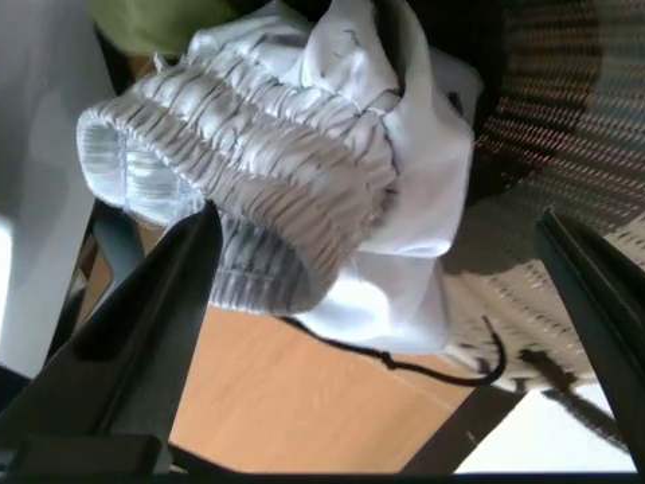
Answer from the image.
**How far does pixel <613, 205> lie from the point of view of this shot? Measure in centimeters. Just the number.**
44.7

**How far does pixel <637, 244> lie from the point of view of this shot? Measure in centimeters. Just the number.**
40.1

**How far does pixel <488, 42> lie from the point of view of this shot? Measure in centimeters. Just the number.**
56.5

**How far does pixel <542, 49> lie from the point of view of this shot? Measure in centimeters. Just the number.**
51.7

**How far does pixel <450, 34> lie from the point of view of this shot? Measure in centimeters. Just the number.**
58.8

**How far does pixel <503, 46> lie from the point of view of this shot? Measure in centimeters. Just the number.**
55.1

